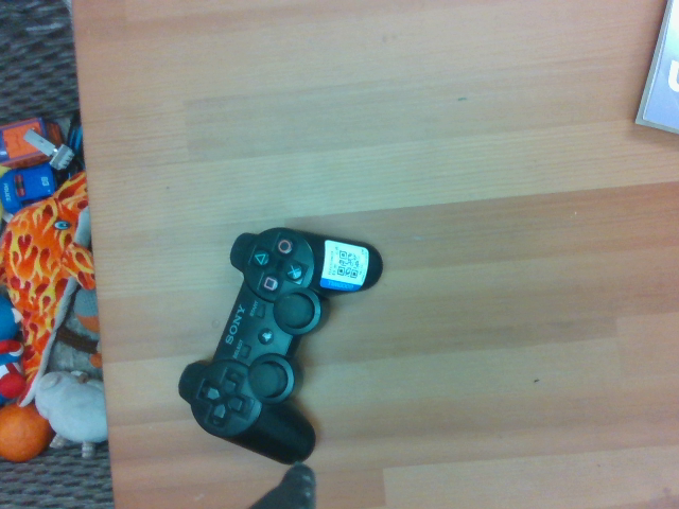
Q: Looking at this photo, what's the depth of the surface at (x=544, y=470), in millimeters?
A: 431 millimeters.
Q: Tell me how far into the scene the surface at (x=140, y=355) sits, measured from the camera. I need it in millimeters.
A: 448 millimeters.
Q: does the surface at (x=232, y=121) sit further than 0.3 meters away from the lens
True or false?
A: True.
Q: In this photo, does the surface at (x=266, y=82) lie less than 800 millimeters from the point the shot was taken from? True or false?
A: True.
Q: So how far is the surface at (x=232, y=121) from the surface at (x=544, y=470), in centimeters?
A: 32 centimeters.
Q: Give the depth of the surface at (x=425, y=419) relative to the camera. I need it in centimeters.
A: 43 centimeters.
